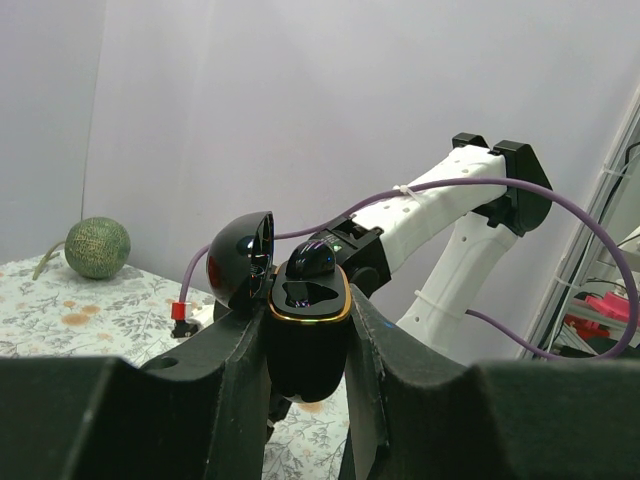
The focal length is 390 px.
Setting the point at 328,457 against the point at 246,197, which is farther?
the point at 246,197

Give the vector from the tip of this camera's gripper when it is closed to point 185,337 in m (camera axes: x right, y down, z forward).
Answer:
(-0.137, 0.085, 0.279)

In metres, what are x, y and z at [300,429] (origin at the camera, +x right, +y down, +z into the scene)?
(-0.016, 0.253, 0.531)

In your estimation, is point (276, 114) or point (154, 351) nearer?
point (154, 351)

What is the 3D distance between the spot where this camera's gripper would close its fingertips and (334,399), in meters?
0.518

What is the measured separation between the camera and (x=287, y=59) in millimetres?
756

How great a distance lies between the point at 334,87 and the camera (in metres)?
0.748

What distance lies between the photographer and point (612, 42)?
636 millimetres

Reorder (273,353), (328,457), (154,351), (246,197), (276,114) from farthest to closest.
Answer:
(246,197) → (276,114) → (154,351) → (328,457) → (273,353)

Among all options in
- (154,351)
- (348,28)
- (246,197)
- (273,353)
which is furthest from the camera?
(246,197)

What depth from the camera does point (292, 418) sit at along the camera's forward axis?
1.793ft

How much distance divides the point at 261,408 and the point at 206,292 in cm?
78.4

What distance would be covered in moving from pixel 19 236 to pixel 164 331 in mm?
409

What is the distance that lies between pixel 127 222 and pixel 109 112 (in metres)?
0.249

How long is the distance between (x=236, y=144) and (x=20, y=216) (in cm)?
46.4

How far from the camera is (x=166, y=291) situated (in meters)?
0.813

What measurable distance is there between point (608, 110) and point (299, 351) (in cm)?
78.6

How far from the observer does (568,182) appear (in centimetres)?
69.6

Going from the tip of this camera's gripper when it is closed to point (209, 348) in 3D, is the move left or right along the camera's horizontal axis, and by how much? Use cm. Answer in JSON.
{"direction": "left", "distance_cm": 2.1}

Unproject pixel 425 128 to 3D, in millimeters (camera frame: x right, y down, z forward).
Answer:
(211, -214, 728)

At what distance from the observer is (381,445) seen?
0.066 m

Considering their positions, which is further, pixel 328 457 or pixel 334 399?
pixel 334 399

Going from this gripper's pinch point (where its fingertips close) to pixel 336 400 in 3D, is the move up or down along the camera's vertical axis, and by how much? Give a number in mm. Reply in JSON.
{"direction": "down", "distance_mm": 228}

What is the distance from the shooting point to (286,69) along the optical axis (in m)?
0.761

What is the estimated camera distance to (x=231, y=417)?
0.063 metres

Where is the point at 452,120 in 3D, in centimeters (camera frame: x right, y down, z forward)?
(25.7, -22.5, 71.4)

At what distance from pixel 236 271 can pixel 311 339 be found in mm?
29
